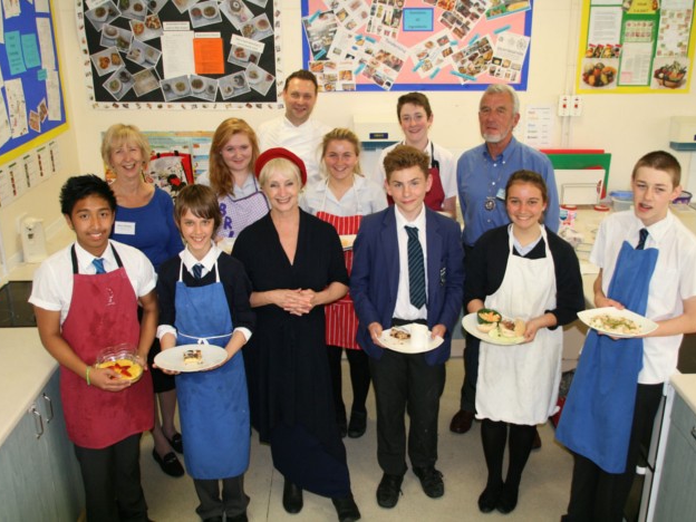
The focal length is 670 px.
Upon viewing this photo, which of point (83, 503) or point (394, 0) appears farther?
point (394, 0)

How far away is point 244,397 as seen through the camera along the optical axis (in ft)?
8.69

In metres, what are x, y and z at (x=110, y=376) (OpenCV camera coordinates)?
(-0.82, 0.40, 2.33)

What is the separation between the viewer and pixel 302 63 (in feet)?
14.0

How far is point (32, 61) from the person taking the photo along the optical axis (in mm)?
3717

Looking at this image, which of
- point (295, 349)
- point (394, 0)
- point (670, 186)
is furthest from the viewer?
point (394, 0)

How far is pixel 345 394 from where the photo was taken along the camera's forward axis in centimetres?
393

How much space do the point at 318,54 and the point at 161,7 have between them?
3.28ft

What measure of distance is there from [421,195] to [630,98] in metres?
2.45

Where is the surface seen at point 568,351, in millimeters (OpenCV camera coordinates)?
(1300, 537, 3914)

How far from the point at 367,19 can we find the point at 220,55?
0.96 meters

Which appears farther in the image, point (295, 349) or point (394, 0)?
point (394, 0)

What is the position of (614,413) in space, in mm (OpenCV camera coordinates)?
(965, 553, 2403)

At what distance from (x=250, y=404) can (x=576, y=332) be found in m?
2.05

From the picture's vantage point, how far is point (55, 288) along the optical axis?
2.32 meters

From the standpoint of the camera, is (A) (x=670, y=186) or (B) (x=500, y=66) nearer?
(A) (x=670, y=186)

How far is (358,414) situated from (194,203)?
5.23 ft

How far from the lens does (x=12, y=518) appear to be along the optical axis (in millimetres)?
2253

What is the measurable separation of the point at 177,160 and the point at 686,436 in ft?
11.1

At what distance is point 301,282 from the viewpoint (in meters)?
2.64

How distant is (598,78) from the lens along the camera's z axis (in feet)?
14.1

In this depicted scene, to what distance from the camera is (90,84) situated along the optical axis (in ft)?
14.0

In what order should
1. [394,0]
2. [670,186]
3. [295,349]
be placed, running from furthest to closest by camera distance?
[394,0] > [295,349] > [670,186]
